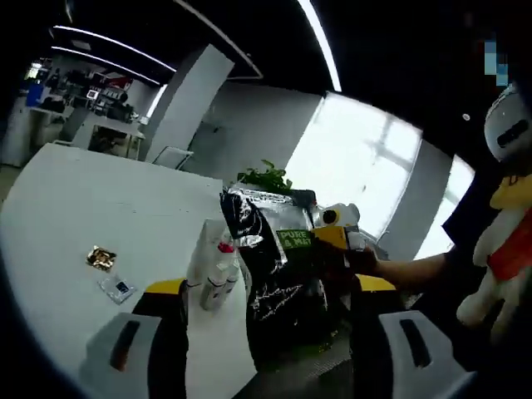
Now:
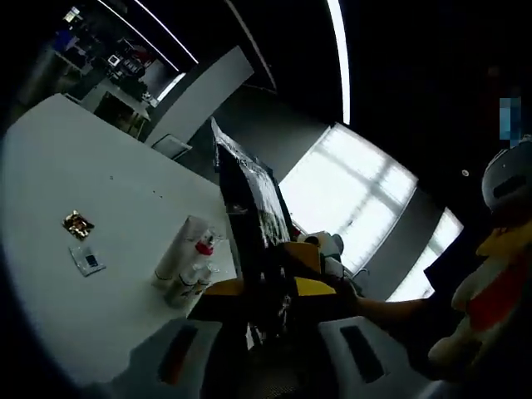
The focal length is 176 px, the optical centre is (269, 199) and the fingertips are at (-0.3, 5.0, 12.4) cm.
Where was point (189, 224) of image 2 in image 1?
[207, 228]
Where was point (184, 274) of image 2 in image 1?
[213, 276]
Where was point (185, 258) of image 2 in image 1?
[210, 261]
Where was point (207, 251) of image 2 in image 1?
[229, 249]
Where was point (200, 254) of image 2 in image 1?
[224, 254]
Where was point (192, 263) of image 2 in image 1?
[217, 264]
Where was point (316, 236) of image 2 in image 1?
[332, 209]
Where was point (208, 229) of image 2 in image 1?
[226, 228]
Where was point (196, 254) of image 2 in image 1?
[220, 255]
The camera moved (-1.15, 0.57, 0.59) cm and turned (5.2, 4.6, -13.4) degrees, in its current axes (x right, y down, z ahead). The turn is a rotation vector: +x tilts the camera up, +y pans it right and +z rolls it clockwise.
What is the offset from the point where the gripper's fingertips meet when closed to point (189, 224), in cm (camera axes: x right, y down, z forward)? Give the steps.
Match in image 1: (207, 228)
Lens distortion: small
With the camera's turn undone = (207, 228) rotated by (-5.2, -4.6, 13.4) degrees = (182, 228)
Disparity in x = 182 − 189 = -7 px, too small to triangulate
Estimated depth ≈ 25.7 cm
Right of the camera ≈ -12.8 cm
Down from the camera ≈ 4.0 cm
From the fingertips = (right, down, depth) − fingertips = (-12.8, 4.0, 25.7) − (-0.3, 5.0, 12.4) = (-12.5, -1.0, 13.3) cm
Between the fingers? no
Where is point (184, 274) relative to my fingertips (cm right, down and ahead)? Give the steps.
Match in image 1: (213, 276)
Lens distortion: too large to triangulate
Estimated depth ≈ 25.7 cm
Right of the camera ≈ -14.6 cm
Down from the camera ≈ 13.0 cm
From the fingertips = (right, down, depth) − fingertips = (-14.6, 13.0, 25.7) − (-0.3, 5.0, 12.4) = (-14.3, 8.0, 13.3) cm
Between the fingers? no
